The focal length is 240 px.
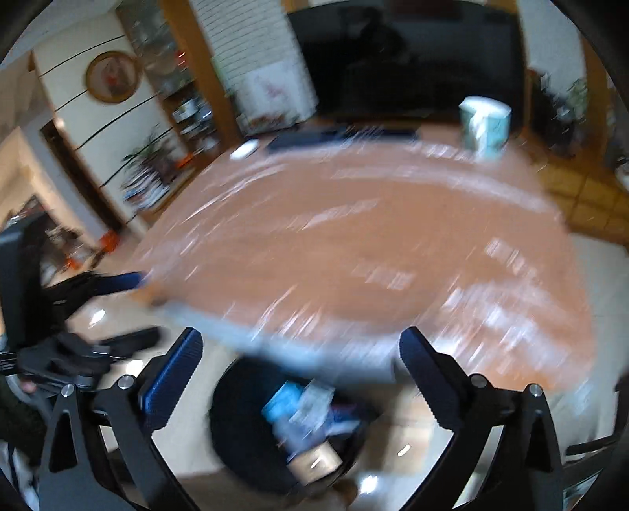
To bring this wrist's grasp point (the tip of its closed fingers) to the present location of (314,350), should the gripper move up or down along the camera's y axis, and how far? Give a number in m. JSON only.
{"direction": "down", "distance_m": 0.032}

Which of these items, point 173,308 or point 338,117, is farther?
point 338,117

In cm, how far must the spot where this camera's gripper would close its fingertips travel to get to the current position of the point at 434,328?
10.5

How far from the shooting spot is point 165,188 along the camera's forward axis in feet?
4.87

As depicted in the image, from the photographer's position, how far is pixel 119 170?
125.7cm

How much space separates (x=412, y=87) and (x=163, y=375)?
1.37 m

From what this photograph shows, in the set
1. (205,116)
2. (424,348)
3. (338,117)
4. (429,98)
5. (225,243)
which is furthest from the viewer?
(205,116)

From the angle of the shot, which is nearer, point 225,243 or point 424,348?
point 424,348

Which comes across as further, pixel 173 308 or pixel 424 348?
pixel 173 308

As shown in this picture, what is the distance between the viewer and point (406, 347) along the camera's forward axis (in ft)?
0.34

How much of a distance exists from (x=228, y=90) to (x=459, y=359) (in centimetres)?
209.0

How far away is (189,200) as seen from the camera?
436mm

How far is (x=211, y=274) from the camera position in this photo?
275 millimetres

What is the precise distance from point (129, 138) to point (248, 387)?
6.211 feet

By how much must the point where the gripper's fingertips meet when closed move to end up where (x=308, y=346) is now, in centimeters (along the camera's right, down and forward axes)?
(0.2, 2.9, 5.7)

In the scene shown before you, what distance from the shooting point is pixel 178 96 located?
1472 mm

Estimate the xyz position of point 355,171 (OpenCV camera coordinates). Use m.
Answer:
(0.073, -0.133, 0.326)

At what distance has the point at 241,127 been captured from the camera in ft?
4.86

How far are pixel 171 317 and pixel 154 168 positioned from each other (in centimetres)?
162.2

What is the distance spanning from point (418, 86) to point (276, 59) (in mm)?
1008

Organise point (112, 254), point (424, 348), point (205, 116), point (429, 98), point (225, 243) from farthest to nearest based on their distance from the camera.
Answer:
point (112, 254)
point (205, 116)
point (429, 98)
point (225, 243)
point (424, 348)

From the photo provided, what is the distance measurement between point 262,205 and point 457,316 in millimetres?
281

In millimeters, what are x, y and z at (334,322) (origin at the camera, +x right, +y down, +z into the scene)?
(24, 48, 194)

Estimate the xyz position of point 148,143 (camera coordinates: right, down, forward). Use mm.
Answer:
(-1229, -944, 1419)

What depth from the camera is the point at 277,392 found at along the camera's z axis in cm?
39.7

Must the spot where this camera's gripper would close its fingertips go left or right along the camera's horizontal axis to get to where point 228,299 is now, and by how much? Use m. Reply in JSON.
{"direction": "left", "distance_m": 0.082}

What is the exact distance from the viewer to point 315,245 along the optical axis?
0.26 metres
